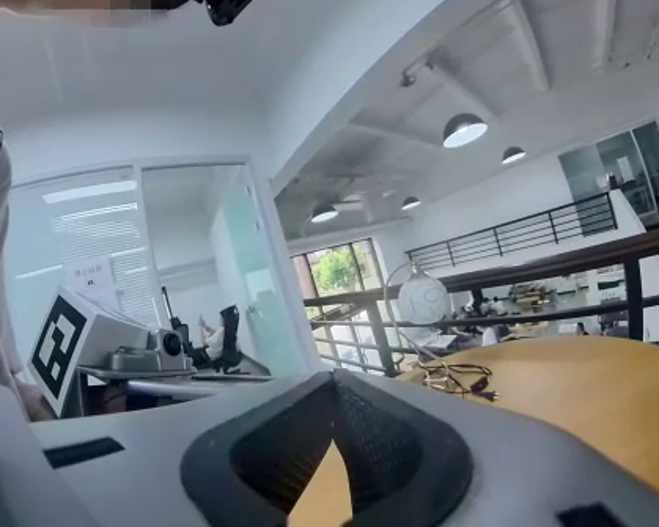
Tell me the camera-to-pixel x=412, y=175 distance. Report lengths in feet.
17.1ft

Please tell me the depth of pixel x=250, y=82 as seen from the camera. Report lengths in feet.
6.9ft

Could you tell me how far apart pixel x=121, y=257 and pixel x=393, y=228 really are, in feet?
18.5ft

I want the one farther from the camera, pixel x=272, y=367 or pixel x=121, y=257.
pixel x=272, y=367

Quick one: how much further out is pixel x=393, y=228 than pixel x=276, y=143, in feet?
13.1ft

